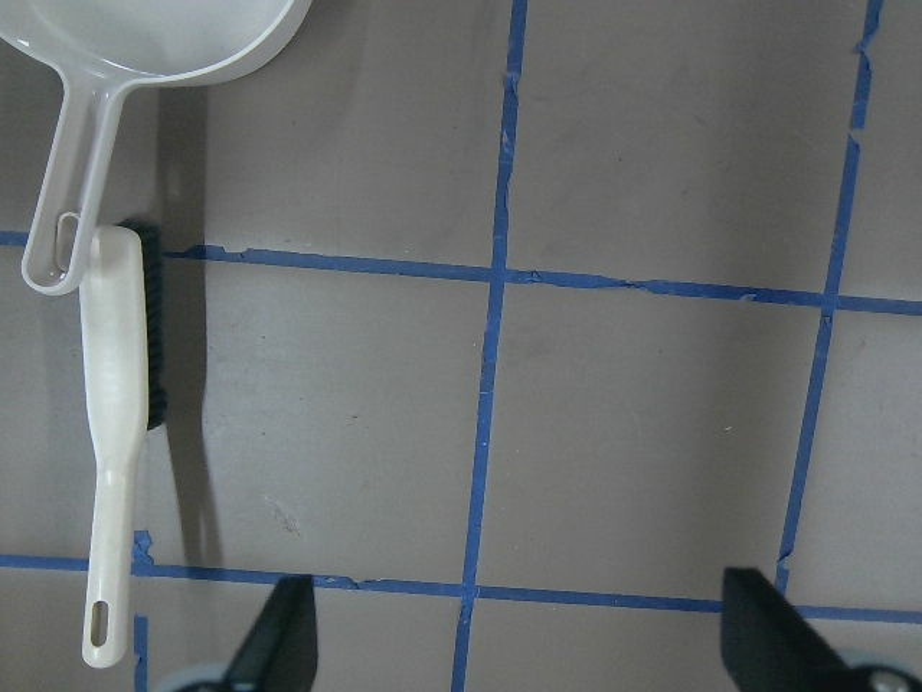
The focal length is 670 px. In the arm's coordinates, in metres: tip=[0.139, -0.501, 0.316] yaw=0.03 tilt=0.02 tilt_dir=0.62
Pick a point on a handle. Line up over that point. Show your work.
Handle: at (55, 255)
Going straight down, the gripper lands at: (474, 381)
Error right in the picture: about -0.239 m
Error up in the picture: about 0.092 m
Picture right, in the arm's axes = (cos(yaw), sin(yaw)) = (cos(0.03), sin(0.03)) = (1.000, 0.030)
Picture up, in the arm's axes = (-sin(yaw), cos(yaw)) = (-0.030, 1.000)
Move = error right * picture right + error up * picture up = -0.239 * (1.000, 0.030) + 0.092 * (-0.030, 1.000) = (-0.242, 0.085) m
Target = tip + move = (0.139, -0.501) + (-0.242, 0.085) = (-0.103, -0.416) m
Length of the move = sqrt((-0.242)^2 + 0.085^2) = 0.256 m
Already lined up (within 0.02 m)? 0.256 >= 0.02, so no
